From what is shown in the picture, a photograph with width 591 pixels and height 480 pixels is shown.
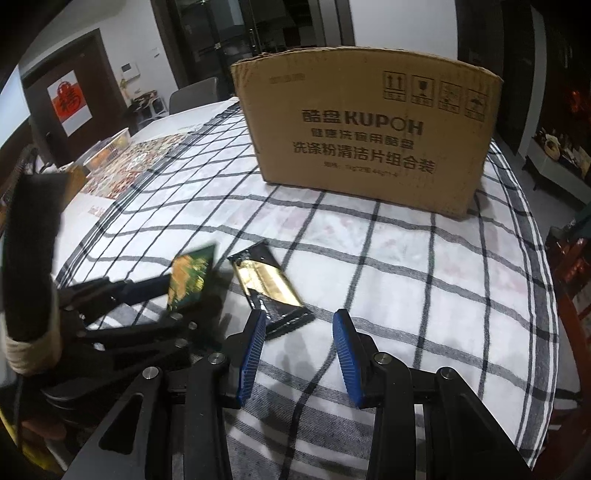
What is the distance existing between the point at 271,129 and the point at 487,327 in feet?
0.862

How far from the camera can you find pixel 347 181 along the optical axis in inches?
8.64

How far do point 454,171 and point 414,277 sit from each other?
0.100m

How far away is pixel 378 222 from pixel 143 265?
0.266 m

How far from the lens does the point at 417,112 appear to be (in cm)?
13.1

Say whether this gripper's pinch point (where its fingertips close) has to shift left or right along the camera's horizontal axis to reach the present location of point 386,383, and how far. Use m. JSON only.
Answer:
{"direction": "right", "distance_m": 0.029}

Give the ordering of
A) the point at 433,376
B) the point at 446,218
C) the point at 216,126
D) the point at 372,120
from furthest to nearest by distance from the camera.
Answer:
the point at 216,126 → the point at 446,218 → the point at 372,120 → the point at 433,376

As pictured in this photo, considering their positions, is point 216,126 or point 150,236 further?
point 216,126

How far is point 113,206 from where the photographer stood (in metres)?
0.337

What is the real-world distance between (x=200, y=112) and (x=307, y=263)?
2.615ft

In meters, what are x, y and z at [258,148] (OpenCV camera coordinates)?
(-0.044, -0.115, 0.226)

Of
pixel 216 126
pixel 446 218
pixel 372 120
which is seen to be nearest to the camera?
pixel 372 120

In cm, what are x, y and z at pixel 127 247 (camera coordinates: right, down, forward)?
(-24.0, -0.9, 25.4)

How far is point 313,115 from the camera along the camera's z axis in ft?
0.562

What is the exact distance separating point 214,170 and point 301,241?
0.712 ft

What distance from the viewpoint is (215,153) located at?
369 mm

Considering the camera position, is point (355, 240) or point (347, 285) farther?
point (355, 240)

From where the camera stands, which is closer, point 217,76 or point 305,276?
point 305,276

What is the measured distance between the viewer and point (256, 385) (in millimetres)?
137

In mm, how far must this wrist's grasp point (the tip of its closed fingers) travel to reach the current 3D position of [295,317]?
29

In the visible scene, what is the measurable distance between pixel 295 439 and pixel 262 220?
0.200m

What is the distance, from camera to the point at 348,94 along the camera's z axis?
143mm

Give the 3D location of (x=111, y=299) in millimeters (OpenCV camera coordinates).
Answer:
(-142, 34, 126)

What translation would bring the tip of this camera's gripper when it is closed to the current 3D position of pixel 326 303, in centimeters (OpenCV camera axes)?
(2.0, 0.0, 3.8)

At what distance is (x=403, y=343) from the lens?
13.8 centimetres

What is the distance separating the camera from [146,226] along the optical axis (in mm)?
273

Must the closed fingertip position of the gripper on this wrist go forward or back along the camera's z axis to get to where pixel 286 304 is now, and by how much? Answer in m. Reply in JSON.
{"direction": "forward", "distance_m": 0.033}
